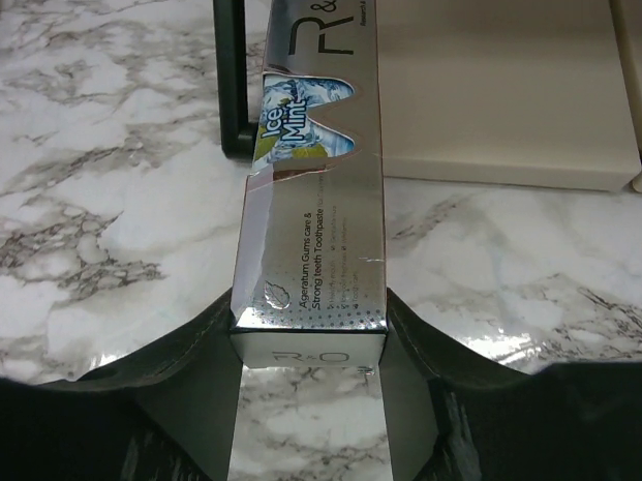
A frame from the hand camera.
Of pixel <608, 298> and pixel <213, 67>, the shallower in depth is pixel <608, 298>.
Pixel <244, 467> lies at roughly 22 centimetres from the camera.
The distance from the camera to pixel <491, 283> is 24 centimetres.
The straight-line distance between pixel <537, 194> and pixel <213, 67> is 25 centimetres.
